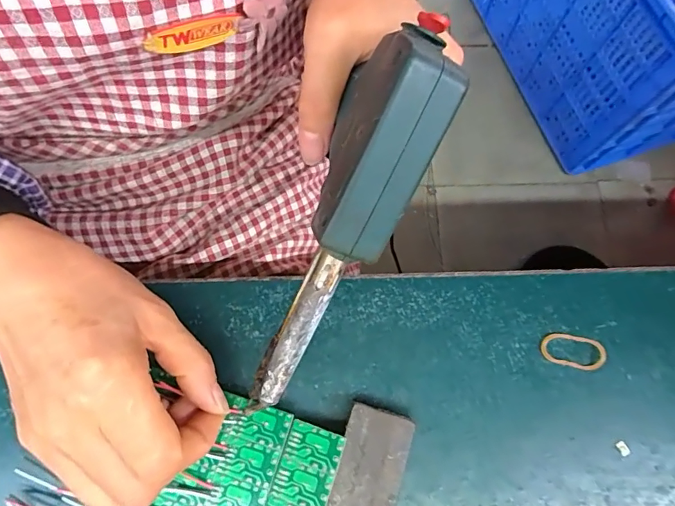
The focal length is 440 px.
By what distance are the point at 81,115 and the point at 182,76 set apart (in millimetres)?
63

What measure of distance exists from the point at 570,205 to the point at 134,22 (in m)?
1.072

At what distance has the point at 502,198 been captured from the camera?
111.1 centimetres

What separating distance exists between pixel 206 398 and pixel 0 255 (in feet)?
0.359

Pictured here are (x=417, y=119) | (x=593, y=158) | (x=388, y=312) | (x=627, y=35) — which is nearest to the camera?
(x=417, y=119)

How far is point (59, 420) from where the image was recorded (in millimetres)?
166

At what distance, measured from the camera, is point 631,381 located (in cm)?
24.9

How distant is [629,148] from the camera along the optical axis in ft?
3.367

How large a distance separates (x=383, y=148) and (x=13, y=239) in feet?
0.541

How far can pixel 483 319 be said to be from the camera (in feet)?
0.852

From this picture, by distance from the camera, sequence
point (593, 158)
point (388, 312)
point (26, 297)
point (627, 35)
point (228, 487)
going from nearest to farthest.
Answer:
point (26, 297), point (228, 487), point (388, 312), point (627, 35), point (593, 158)

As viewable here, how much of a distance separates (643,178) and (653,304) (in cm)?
101.5

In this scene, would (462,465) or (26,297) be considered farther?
(462,465)

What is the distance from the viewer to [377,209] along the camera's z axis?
0.166 meters

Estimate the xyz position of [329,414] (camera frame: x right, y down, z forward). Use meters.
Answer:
(-0.005, 0.090, 0.244)

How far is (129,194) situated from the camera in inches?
12.70

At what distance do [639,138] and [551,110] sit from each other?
0.648ft

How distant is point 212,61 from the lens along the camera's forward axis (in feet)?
0.717

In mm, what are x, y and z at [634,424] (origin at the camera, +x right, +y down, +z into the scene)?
(166, 96, 245)

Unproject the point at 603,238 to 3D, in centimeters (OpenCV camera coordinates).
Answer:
(59.6, -3.3, 97.8)

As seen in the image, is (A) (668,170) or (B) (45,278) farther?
(A) (668,170)

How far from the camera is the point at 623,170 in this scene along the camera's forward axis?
3.550 feet

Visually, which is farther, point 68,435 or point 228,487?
point 228,487
